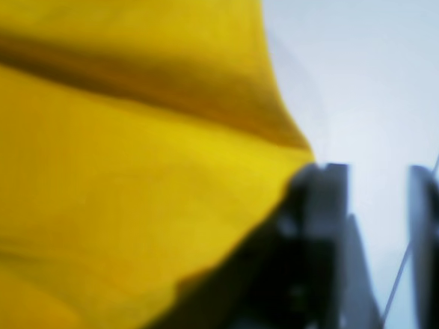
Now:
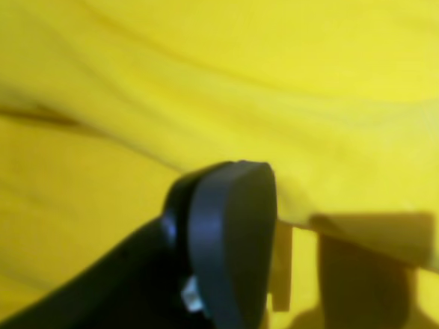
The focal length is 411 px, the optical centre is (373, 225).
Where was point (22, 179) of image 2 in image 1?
out of view
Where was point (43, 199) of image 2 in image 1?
out of view
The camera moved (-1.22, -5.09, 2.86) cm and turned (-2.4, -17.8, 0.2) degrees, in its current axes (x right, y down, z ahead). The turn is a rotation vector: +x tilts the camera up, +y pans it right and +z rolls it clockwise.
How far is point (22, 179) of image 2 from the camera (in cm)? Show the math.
Match in image 1: out of view, so can't triangulate
Estimated depth ≈ 14.1 cm
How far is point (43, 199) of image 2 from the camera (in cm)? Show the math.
Match in image 1: out of view, so can't triangulate
Estimated depth ≈ 14.0 cm
